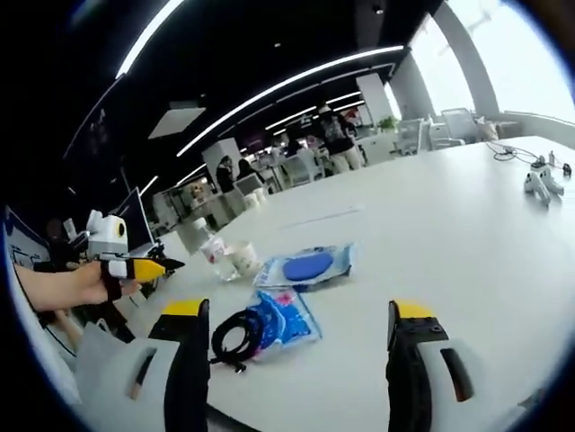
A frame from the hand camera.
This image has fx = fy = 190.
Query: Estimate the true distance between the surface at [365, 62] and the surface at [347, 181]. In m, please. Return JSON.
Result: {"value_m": 4.86}
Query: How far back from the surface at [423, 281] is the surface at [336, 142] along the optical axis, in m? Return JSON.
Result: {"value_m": 2.43}
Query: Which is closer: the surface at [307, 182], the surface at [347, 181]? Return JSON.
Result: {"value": "surface at [347, 181]"}
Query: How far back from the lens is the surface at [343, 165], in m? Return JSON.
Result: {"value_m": 2.87}
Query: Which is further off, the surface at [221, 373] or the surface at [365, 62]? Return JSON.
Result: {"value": "surface at [365, 62]"}
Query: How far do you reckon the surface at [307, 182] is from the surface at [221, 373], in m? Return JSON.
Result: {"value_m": 3.03}
